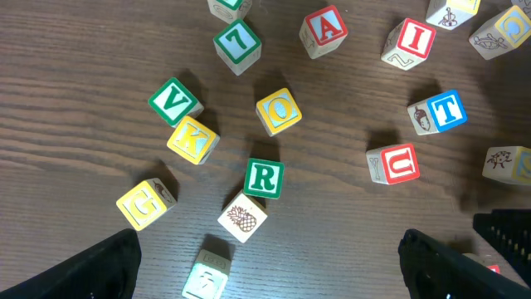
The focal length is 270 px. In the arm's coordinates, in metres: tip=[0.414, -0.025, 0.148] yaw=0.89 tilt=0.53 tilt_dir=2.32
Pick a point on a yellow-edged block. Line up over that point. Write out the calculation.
Yellow-edged block: at (279, 113)
Going straight down, the gripper lands at: (253, 201)
Offset right in the picture ≈ 0.020 m
Offset up in the picture ≈ 0.073 m
Picture right, in the arm's axes = (cos(yaw), sin(yaw)) = (cos(0.89), sin(0.89)) = (0.629, 0.777)
Picture up, in the arm's axes = (-sin(yaw), cos(yaw)) = (-0.777, 0.629)
Move = offset right × picture right + offset up × picture up = 0.020 × (0.629, 0.777) + 0.073 × (-0.777, 0.629) = (-0.044, 0.061) m
New position = tip + move = (0.414, -0.025) + (-0.044, 0.061) = (0.370, 0.036) m
Length of the move = √((-0.044)² + 0.061²) = 0.075 m
Lined up before moving (within 0.02 m)? 0.075 ≥ 0.02, so no
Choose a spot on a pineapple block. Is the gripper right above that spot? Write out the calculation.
Pineapple block: at (242, 218)
Going straight down, the gripper lands at: (253, 201)
Offset right in the picture ≈ -0.009 m
Offset up in the picture ≈ -0.013 m
Picture right, in the arm's axes = (cos(yaw), sin(yaw)) = (cos(0.89), sin(0.89)) = (0.629, 0.777)
Picture up, in the arm's axes = (-sin(yaw), cos(yaw)) = (-0.777, 0.629)
Move = offset right × picture right + offset up × picture up = -0.009 × (0.629, 0.777) + (-0.013) × (-0.777, 0.629) = (0.004, -0.015) m
New position = tip + move = (0.414, -0.025) + (0.004, -0.015) = (0.418, -0.040) m
Length of the move = √(0.004² + (-0.015)²) = 0.016 m
Lined up (within 0.02 m)? 0.016 < 0.02, so yes
